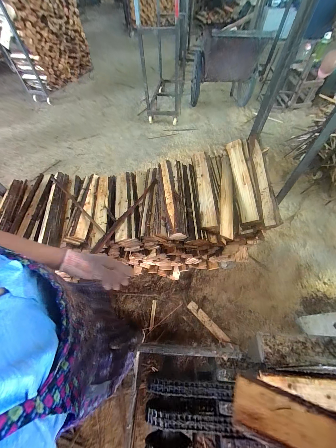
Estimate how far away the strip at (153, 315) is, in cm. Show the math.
Edges: (154, 299), (150, 331)
Actual size ≈ 23.4 cm
Size in the image = √((154 − 150)² + (331 − 299)²) = 32 px
Focal length ≈ 170 px
Depth = focal length × actual size / size in the image = 170 × 23.4 / 32 = 124.3 cm
